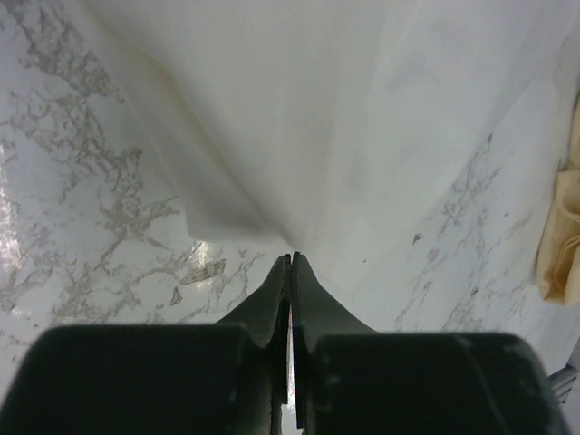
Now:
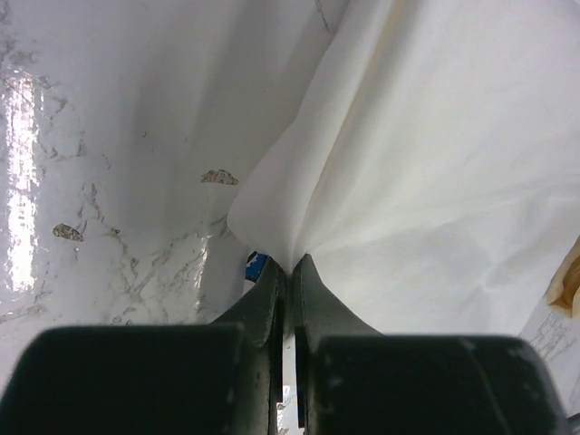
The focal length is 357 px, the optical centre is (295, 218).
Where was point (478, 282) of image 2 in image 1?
hidden
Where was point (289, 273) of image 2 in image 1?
on the gripper
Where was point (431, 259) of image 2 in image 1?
hidden
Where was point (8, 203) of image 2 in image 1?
out of view
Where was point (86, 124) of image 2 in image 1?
out of view
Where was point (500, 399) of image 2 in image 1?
on the gripper
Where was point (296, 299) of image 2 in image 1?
on the gripper
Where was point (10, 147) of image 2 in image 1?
out of view
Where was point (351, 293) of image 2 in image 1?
hidden
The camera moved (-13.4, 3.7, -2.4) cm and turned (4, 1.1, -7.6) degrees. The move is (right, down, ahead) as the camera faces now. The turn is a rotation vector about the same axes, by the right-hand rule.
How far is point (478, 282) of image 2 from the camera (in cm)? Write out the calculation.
Match in image 1: hidden, so can't triangulate
Depth by eye ≈ 27.2 cm
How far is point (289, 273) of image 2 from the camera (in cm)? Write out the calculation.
Match in image 1: it moves with the camera, so can't triangulate
Depth by eye ≈ 12.0 cm
